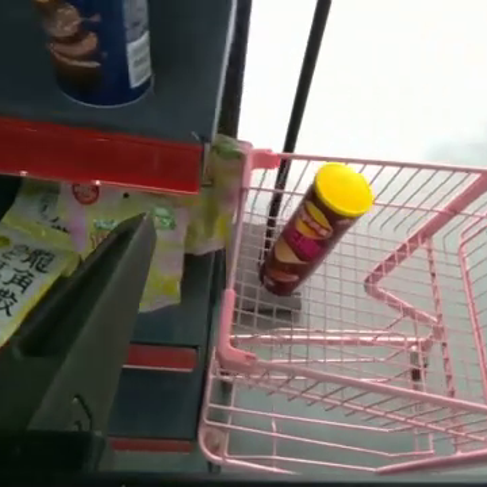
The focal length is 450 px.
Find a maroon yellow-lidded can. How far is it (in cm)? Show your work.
Pixel: (315, 226)
Opposite edges: (290, 217), (335, 244)
Size in pixels = √((335 − 290)² + (244 − 217)²) = 52 px
Actual size ≈ 6.2 cm
Depth = focal length × actual size ÷ size in pixels = 450 × 6.2 ÷ 52 = 53.7 cm
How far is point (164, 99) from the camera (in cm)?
32.8
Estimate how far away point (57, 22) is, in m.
0.27
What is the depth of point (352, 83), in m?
2.02
